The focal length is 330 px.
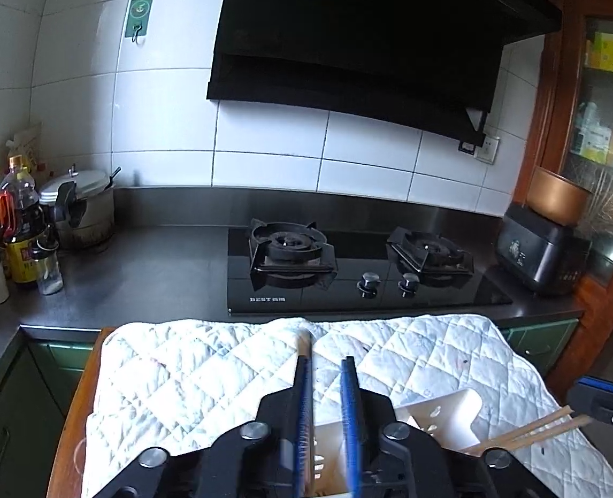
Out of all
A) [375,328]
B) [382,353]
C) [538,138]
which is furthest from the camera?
[538,138]

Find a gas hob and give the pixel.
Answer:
[359, 270]

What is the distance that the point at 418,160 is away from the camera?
3.466ft

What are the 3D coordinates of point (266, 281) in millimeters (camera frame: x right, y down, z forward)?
(-88, 70, 714)

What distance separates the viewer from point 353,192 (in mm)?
1065

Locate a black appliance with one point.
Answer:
(541, 257)

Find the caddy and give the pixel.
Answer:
(445, 408)

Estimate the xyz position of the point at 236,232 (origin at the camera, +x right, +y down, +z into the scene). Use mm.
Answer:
(-202, -50, 937)

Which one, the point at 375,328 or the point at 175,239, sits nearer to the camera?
the point at 375,328

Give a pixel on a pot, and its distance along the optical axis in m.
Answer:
(81, 209), 0.662 m

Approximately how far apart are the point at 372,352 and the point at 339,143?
69.1cm

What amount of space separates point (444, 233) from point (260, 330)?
0.89 meters

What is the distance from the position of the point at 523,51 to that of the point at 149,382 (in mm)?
1550

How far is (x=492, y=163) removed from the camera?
1110mm

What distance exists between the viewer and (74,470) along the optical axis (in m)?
0.24

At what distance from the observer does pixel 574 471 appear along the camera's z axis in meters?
0.27

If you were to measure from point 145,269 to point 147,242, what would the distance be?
0.15 meters

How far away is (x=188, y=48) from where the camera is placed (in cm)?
77.3

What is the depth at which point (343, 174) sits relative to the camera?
3.381 feet

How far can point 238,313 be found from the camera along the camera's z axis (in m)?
0.60

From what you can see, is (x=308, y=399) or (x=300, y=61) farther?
(x=300, y=61)
